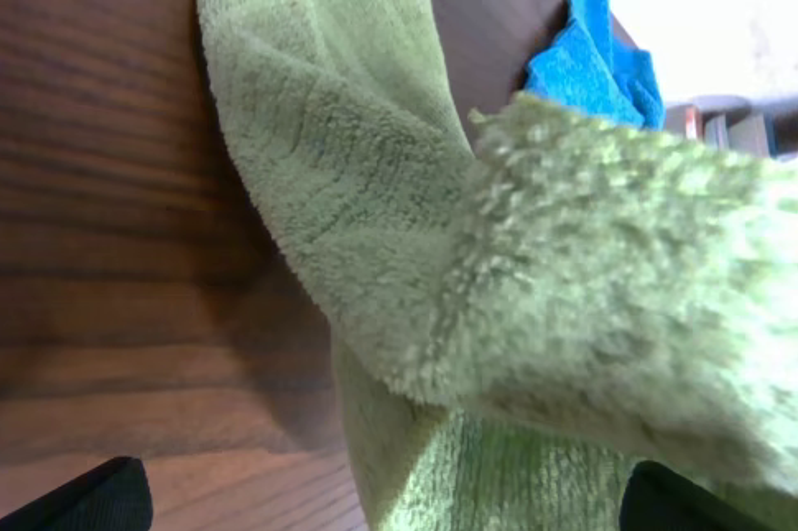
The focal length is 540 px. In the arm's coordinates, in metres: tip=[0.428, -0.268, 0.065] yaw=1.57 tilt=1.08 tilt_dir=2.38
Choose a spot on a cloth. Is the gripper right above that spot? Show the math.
Cloth: pixel (591, 73)
Where the gripper would land: (152, 462)
Offset right in the picture ≈ 0.299 m
Offset up in the picture ≈ 0.273 m
Picture right, in the arm's axes = (cos(yaw), sin(yaw)) = (cos(1.57), sin(1.57)) = (0.001, 1.000)
Picture up, in the arm's axes = (-sin(yaw), cos(yaw)) = (-1.000, 0.001)
Move = offset right · picture right + offset up · picture up = 0.299 · (0.001, 1.000) + 0.273 · (-1.000, 0.001) = (-0.273, 0.299) m
Target = tip + move = (0.428, -0.268) + (-0.273, 0.299) = (0.155, 0.031) m
Length of the move = √((-0.273)² + 0.299²) = 0.405 m
Lined up (within 0.02 m)? 0.405 ≥ 0.02, so no
